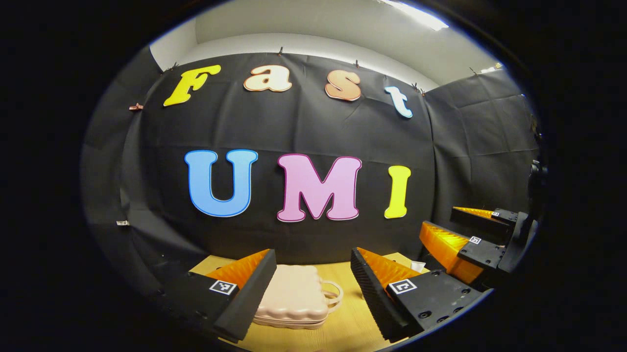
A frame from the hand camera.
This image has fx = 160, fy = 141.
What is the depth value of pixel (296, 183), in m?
0.634
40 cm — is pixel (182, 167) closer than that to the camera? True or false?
false
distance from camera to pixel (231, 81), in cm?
55.4
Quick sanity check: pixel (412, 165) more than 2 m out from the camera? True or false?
false
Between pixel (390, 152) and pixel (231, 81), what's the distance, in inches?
36.4
